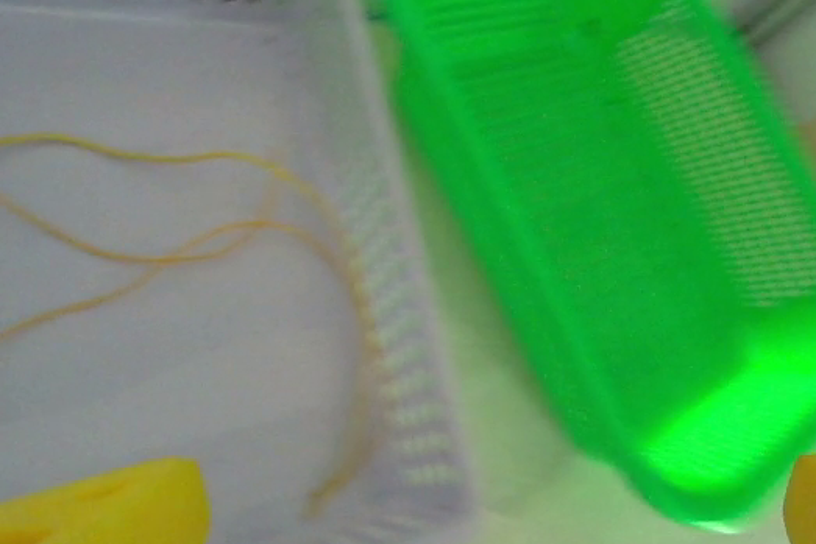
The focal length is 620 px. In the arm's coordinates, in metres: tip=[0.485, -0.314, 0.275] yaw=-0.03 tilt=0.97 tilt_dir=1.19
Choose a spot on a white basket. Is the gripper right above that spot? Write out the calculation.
White basket: at (175, 21)
Spot straight below the gripper: (264, 522)
Offset right in the image ~ -0.091 m
Offset up in the image ~ 0.274 m
Image right, in the arm's axes = (cos(yaw), sin(yaw)) = (cos(-0.03), sin(-0.03)) = (1.000, -0.030)
Image up, in the arm's axes = (-sin(yaw), cos(yaw)) = (0.030, 1.000)
Move = offset right * image right + offset up * image up = -0.091 * (1.000, -0.030) + 0.274 * (0.030, 1.000) = (-0.083, 0.277) m
Target = tip + move = (0.485, -0.314) + (-0.083, 0.277) = (0.402, -0.037) m
Length of the move = sqrt((-0.083)**2 + 0.277**2) = 0.289 m
Lined up (within 0.02 m)? 0.289 >= 0.02, so no
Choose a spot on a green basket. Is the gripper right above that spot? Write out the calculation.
Green basket: at (684, 290)
Spot straight below the gripper: (264, 522)
Offset right in the image ~ 0.285 m
Offset up in the image ~ 0.165 m
Image right, in the arm's axes = (cos(yaw), sin(yaw)) = (cos(-0.03), sin(-0.03)) = (1.000, -0.030)
Image up, in the arm's axes = (-sin(yaw), cos(yaw)) = (0.030, 1.000)
Move = offset right * image right + offset up * image up = 0.285 * (1.000, -0.030) + 0.165 * (0.030, 1.000) = (0.290, 0.156) m
Target = tip + move = (0.485, -0.314) + (0.290, 0.156) = (0.775, -0.158) m
Length of the move = sqrt(0.290**2 + 0.156**2) = 0.329 m
Lined up (within 0.02 m)? 0.329 >= 0.02, so no
